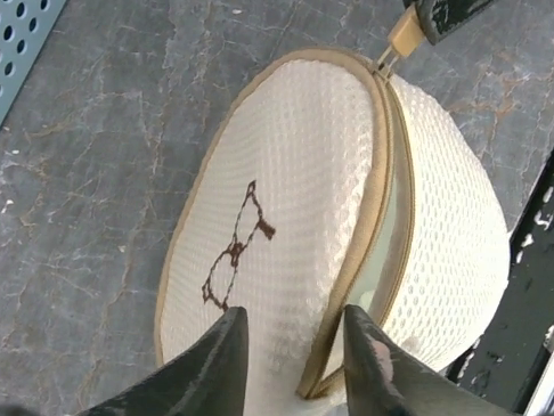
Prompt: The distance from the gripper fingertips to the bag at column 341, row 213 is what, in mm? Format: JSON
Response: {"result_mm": 34}

